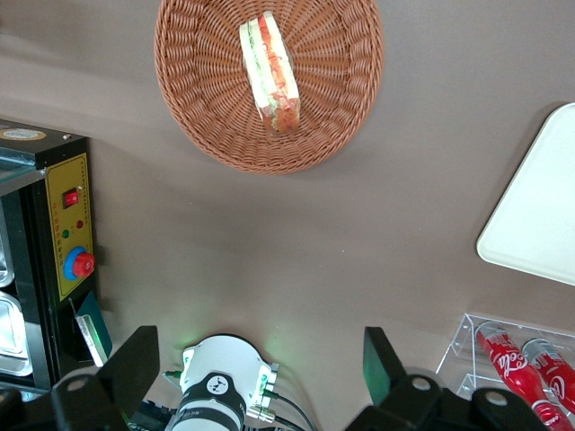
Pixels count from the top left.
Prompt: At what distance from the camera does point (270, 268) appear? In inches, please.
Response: 25.1in.

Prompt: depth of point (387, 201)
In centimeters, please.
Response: 56.5cm.

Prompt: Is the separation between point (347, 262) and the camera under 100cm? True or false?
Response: True.

